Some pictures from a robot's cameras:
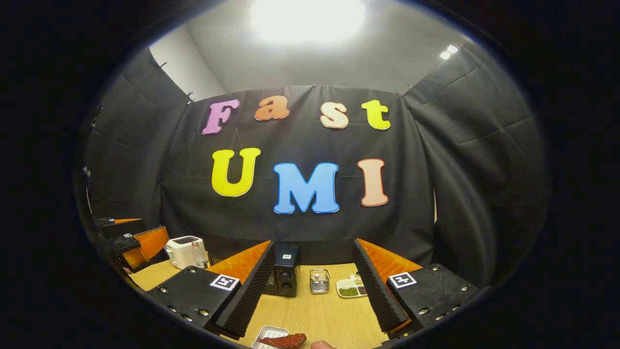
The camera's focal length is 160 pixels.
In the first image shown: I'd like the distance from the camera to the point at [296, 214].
Approx. 774 mm
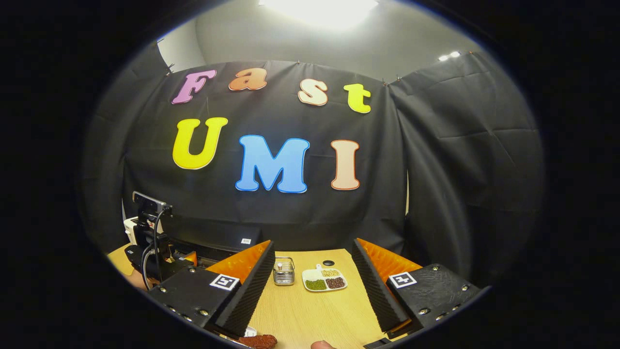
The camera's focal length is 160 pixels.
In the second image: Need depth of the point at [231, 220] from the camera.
Approx. 648 mm
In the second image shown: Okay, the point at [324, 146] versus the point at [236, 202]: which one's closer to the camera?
The point at [236, 202]
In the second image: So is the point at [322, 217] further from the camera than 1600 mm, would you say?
No
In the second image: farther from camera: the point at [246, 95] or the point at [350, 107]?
The point at [350, 107]
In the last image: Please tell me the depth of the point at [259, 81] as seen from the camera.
Approx. 713 mm
